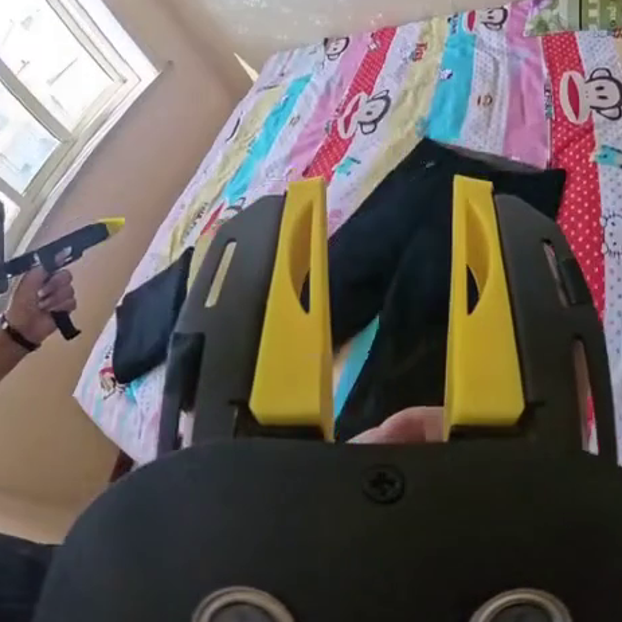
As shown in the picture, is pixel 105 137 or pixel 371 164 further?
pixel 105 137

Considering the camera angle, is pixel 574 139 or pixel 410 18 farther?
pixel 410 18

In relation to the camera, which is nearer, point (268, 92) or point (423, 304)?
point (423, 304)

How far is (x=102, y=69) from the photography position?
5.740 feet

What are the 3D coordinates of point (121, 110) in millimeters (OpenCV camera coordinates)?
(-1081, -986, 1735)

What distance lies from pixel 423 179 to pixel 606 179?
47.1 centimetres

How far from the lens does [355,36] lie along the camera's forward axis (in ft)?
4.76

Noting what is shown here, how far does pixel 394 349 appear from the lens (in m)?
0.80

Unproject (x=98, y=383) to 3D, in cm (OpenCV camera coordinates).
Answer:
(-81.0, 31.5, 137.5)

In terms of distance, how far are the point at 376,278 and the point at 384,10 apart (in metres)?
1.30

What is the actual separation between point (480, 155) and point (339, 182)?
43.1cm

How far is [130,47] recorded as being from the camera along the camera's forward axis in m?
1.65

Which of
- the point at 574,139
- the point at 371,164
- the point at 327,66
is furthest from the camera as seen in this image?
the point at 327,66

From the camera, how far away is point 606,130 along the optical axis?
657 mm

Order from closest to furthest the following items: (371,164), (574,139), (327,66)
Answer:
1. (574,139)
2. (371,164)
3. (327,66)

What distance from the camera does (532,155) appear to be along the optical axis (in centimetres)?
76.4

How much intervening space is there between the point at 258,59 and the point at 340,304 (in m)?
1.77

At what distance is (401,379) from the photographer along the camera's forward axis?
30.13 inches

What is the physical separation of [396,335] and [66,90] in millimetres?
2156

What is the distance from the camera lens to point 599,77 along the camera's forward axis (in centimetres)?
69.9

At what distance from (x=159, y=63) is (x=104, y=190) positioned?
77.9cm

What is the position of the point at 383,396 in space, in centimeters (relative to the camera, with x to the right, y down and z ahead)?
(14.2, 17.9, 76.9)

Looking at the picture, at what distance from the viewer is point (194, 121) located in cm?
205.5
